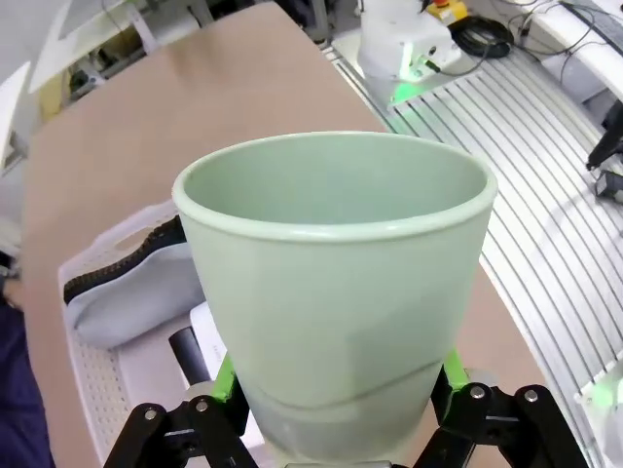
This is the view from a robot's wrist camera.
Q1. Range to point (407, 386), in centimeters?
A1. 9.1 cm

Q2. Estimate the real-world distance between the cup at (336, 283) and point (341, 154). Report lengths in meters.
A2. 0.079 m

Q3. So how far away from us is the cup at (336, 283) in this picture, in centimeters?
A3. 6.7 cm

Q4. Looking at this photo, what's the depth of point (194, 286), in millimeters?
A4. 341 mm

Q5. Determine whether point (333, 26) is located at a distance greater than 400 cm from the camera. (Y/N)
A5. N

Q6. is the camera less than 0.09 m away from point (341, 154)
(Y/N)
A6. N

